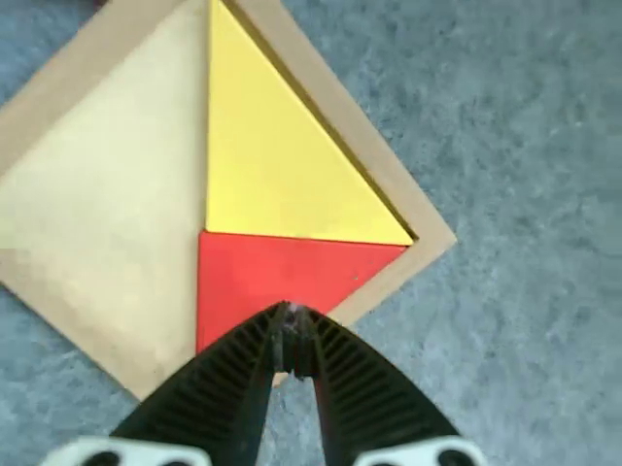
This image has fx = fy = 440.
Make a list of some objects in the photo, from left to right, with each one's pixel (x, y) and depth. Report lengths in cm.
- wooden puzzle tray: [103, 150], 13.6 cm
- red triangle block: [240, 276], 14.2 cm
- yellow triangle block: [274, 169], 13.5 cm

